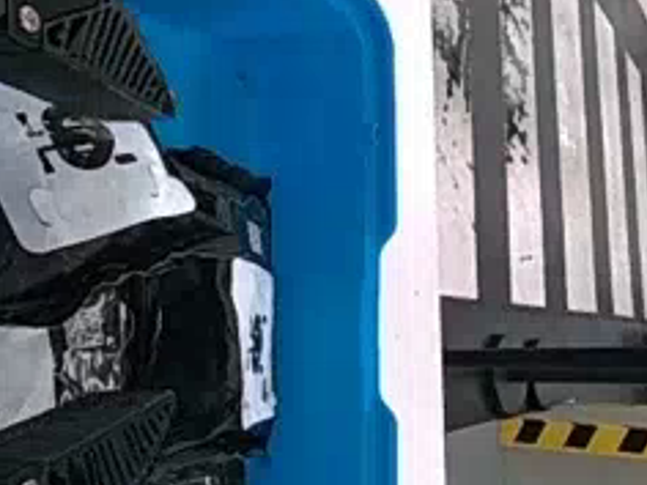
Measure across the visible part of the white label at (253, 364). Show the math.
Real span ≈ 6.4 cm
Endpoints: (251, 264), (255, 423)
Span in the image = √((255 - 251)² + (423 - 264)²) = 159 px
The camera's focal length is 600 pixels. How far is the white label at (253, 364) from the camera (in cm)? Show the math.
Distance from the camera = focal length · real span / span in the image = 600 · 6.4 / 159 = 24.2 cm
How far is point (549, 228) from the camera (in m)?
2.941
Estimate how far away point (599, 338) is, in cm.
342.3
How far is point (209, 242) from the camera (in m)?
0.213
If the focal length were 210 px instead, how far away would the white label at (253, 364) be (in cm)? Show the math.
Distance from the camera = focal length · real span / span in the image = 210 · 6.4 / 159 = 8.5 cm
